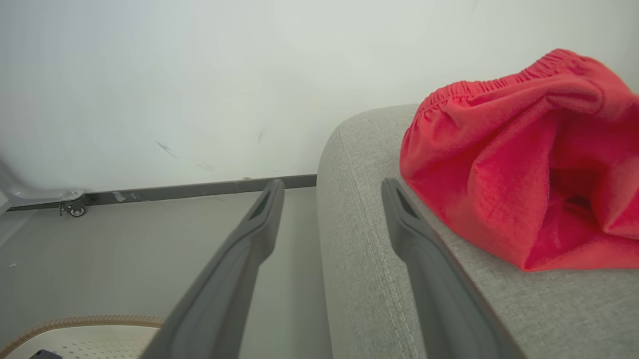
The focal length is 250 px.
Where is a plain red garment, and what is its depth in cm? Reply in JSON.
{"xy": [520, 145], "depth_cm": 13.3}
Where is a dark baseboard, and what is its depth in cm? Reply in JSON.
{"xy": [176, 192], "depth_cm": 80.6}
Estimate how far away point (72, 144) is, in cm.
67.7
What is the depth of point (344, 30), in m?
0.55
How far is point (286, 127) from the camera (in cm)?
69.4
